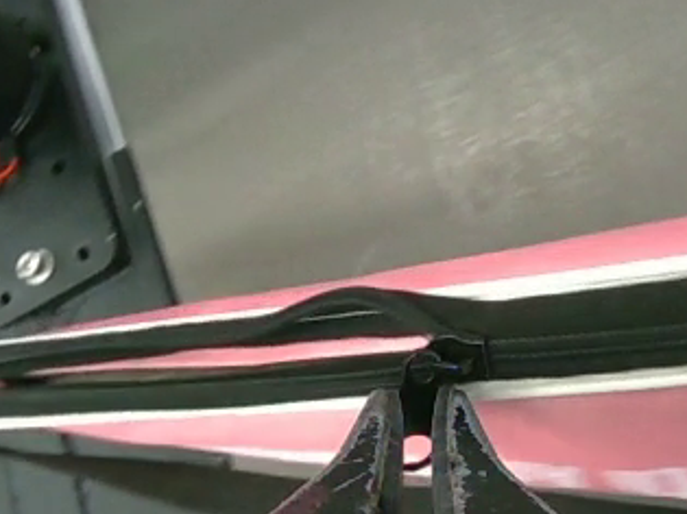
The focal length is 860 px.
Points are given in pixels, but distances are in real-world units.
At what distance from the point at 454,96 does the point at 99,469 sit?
193 millimetres

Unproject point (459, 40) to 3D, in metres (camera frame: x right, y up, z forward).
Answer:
(0.042, 0.078, 0.310)

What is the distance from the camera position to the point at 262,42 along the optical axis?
0.346 metres

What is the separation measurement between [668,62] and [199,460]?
0.708 feet

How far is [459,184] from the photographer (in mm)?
299

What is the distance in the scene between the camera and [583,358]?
143mm

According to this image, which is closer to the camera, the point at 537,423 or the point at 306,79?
the point at 537,423

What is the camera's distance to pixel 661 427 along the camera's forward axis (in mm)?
148

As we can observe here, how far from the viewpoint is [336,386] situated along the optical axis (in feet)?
0.537

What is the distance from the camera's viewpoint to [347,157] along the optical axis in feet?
1.048

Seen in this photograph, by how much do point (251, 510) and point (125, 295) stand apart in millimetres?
99

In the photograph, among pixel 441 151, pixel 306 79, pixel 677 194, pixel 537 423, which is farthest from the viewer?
pixel 306 79

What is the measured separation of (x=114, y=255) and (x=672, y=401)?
24.8 cm

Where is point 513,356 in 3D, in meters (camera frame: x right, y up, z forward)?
(0.030, -0.017, 0.147)

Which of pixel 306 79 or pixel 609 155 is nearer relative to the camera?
pixel 609 155

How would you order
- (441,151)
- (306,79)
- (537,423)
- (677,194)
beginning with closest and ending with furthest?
(537,423) → (677,194) → (441,151) → (306,79)

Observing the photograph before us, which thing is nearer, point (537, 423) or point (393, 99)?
point (537, 423)

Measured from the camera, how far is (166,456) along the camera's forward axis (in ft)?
1.058

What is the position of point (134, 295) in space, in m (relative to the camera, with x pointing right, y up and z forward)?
(-0.080, -0.015, 0.342)

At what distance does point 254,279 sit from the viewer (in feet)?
1.068

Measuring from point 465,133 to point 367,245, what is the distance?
0.173 feet

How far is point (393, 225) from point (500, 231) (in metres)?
0.040

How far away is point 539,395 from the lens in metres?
0.147
